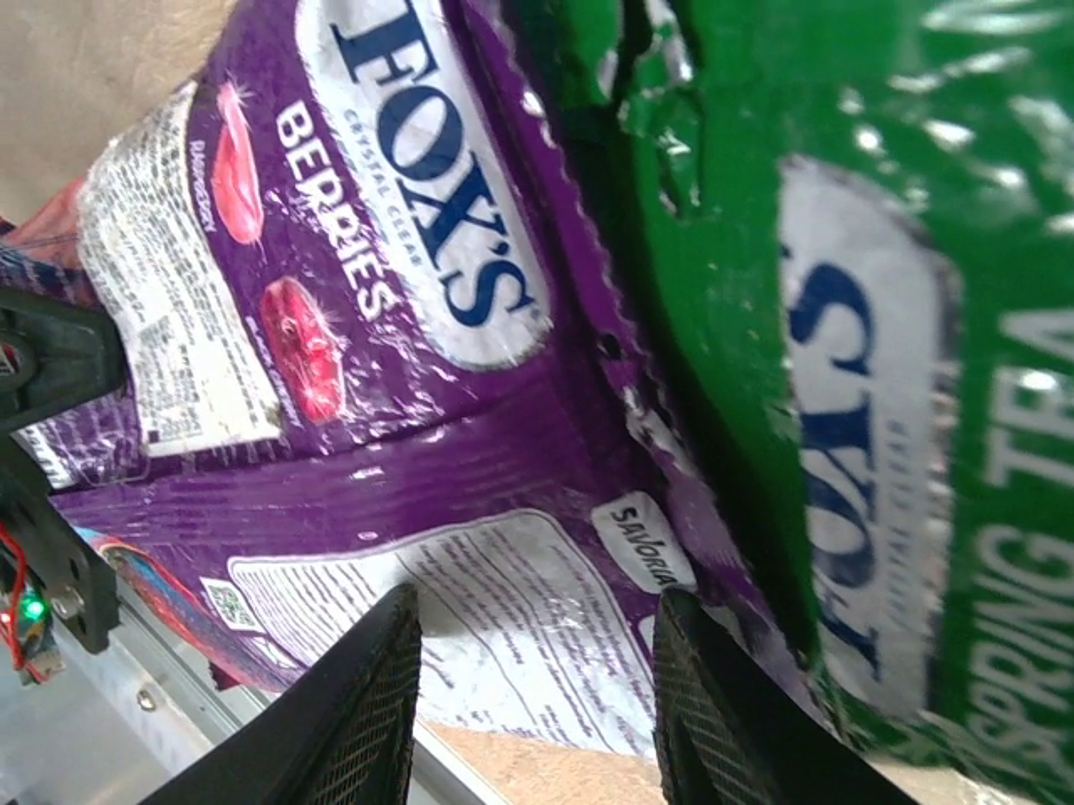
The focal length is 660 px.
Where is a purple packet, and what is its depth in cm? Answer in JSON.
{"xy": [341, 252], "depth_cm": 7.5}
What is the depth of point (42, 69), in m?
0.16
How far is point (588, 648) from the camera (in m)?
0.09
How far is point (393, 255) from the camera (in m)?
0.07
